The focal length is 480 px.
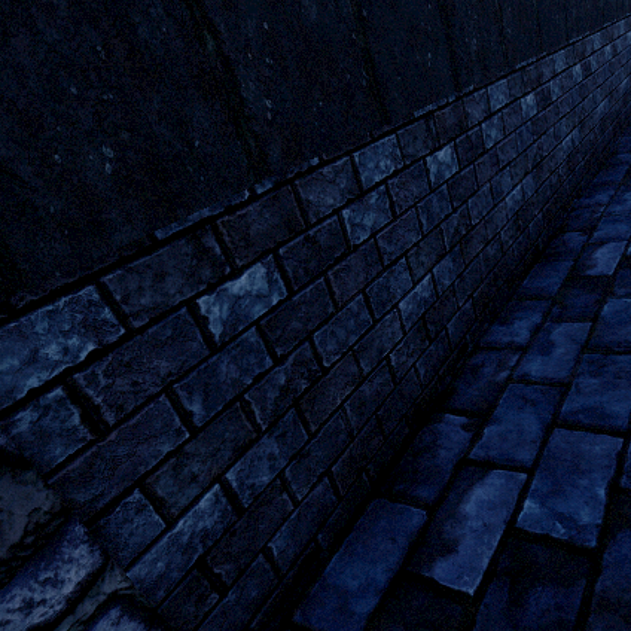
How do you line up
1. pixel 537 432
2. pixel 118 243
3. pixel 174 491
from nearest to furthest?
pixel 118 243 → pixel 174 491 → pixel 537 432

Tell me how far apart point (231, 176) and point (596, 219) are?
10.4ft

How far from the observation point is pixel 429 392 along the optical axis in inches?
84.3

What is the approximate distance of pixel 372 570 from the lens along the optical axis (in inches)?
57.1

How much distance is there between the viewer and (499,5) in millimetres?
2681

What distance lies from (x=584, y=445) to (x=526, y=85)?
2.42m

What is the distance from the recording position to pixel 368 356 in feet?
5.91

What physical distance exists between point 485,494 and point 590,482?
343 millimetres

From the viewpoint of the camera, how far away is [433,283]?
2.17m

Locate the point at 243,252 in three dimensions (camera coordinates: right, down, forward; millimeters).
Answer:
(-190, -168, 1382)

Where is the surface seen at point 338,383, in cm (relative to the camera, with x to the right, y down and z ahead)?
(9, 25, 167)

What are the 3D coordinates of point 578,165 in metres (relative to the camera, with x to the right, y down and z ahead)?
(2.28, -1.28, 3.99)

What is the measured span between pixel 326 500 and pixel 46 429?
93cm

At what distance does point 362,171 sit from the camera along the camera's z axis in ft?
5.83

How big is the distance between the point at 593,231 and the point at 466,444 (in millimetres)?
2268

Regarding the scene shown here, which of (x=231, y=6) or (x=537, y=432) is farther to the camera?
(x=537, y=432)

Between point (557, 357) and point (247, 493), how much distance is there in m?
1.52

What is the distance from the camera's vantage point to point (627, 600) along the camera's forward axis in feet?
3.57

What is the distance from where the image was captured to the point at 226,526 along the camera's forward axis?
1320 mm

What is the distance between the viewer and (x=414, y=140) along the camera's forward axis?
204 cm

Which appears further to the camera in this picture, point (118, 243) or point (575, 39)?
point (575, 39)

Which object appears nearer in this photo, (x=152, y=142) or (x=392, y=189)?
(x=152, y=142)

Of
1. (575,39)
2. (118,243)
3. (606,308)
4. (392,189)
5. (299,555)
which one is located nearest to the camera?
(118,243)
